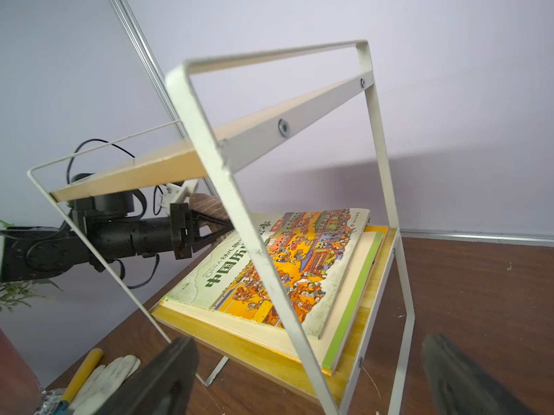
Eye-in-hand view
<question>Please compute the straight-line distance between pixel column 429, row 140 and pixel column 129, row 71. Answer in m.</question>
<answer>Looks like 0.810 meters.</answer>
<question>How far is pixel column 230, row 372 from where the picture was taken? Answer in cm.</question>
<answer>I'd estimate 40.8 centimeters.</answer>
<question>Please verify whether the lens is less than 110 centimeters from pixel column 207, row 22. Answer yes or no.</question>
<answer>yes</answer>
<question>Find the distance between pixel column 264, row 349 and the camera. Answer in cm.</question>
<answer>21.1 centimeters.</answer>
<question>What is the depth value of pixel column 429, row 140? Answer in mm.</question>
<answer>Depth: 425 millimeters.</answer>
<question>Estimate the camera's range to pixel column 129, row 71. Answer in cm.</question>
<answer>Close to 70.8 centimeters.</answer>
